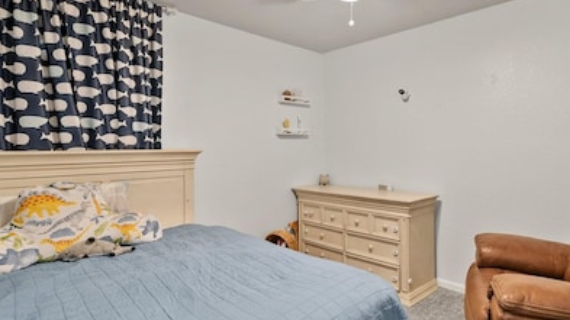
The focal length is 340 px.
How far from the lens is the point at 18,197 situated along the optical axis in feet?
6.94

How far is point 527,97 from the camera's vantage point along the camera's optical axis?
2.27 metres

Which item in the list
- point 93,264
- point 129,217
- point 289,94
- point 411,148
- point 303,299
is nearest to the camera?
point 303,299

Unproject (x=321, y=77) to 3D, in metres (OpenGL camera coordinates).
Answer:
(0.47, 0.98, -3.96)

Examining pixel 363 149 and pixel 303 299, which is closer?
pixel 303 299

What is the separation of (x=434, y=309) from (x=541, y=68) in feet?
6.52

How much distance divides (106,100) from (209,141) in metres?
0.83

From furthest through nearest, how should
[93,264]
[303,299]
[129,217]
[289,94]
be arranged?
[289,94]
[129,217]
[93,264]
[303,299]

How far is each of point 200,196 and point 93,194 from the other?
94 cm

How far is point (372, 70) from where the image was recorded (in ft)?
11.1

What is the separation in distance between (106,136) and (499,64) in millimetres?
2965

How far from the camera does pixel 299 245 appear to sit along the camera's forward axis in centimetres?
357

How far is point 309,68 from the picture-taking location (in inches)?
152

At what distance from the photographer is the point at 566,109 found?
2.08 metres

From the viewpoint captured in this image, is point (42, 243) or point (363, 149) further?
point (363, 149)

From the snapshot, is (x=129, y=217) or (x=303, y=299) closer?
(x=303, y=299)

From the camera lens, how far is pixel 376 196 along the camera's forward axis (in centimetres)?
281

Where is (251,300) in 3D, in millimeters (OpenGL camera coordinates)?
(-105, -512, -1274)

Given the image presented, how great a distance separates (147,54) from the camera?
9.06ft

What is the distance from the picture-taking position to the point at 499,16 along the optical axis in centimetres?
240

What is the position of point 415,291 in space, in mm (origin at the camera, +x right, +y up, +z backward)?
(1089, -1087, -2634)

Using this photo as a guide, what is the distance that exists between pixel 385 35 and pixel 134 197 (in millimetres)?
2623

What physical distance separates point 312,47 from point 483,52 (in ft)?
5.97
